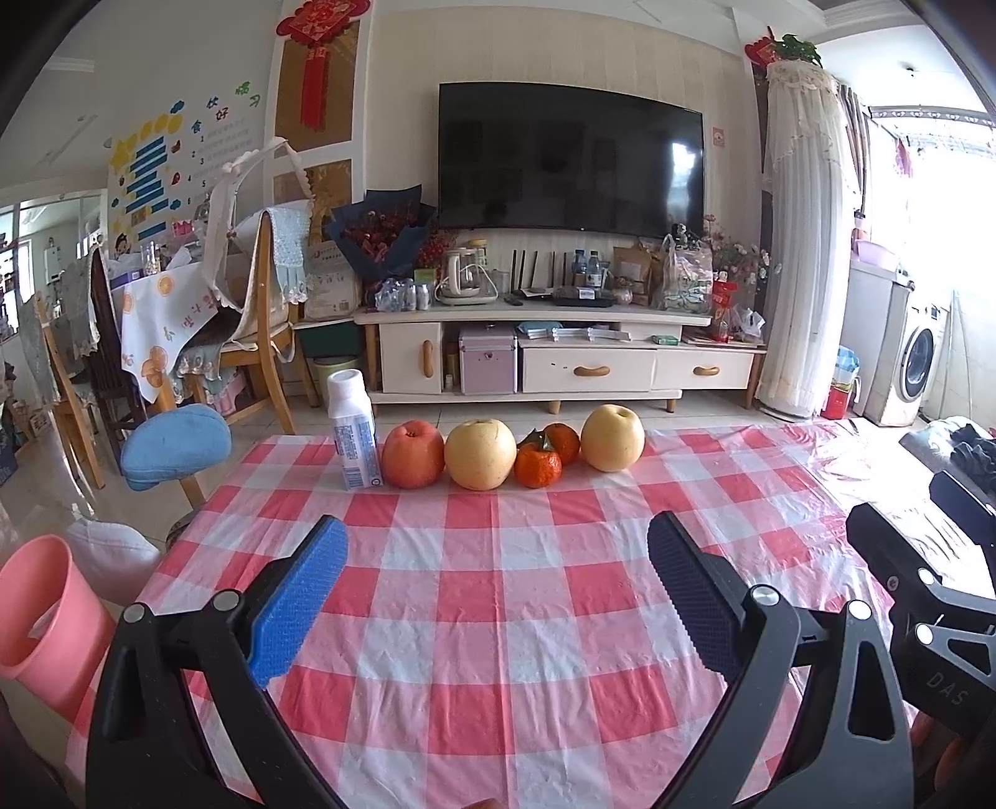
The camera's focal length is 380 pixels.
[request] In this image, is the red apple seen at (412,455) narrower than 20 cm?
Options: No | Yes
[reply] Yes
[request] Is it the TV cabinet seen at (559,355) or the red-and-white checked tablecloth seen at (498,623) that's closer to the camera?
Options: the TV cabinet | the red-and-white checked tablecloth
[reply] the red-and-white checked tablecloth
[request] depth from camera for the white plastic bottle seen at (353,430)
Options: 39 cm | 83 cm | 18 cm | 179 cm
[reply] 39 cm
[request] Which is closer to where the photo was taken from, the television seen at (569,162) or the blue-cushioned stool seen at (175,445)?
Options: the television | the blue-cushioned stool
[reply] the blue-cushioned stool
